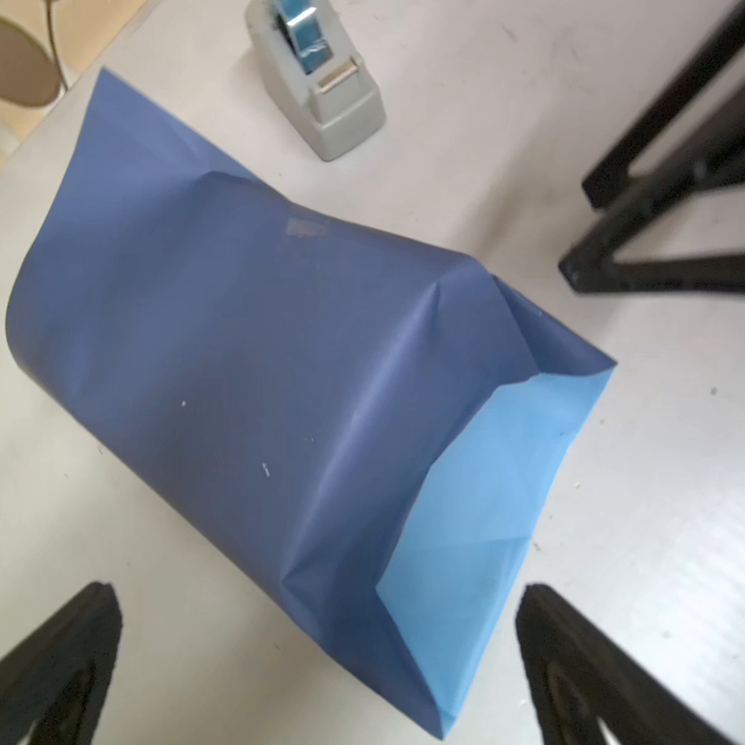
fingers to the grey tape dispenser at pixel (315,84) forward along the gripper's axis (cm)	24
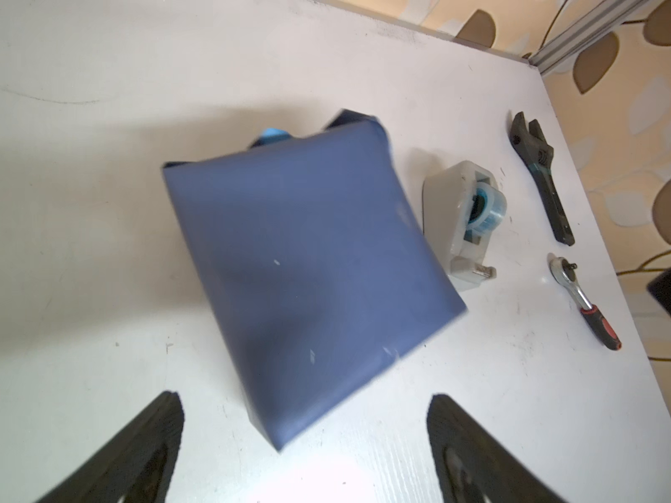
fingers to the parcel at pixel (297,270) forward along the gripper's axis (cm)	6
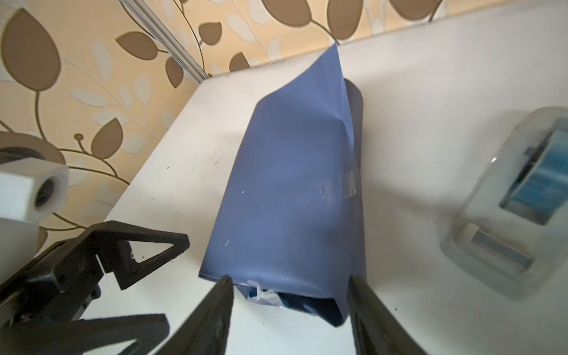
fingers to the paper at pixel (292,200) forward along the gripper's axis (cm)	8
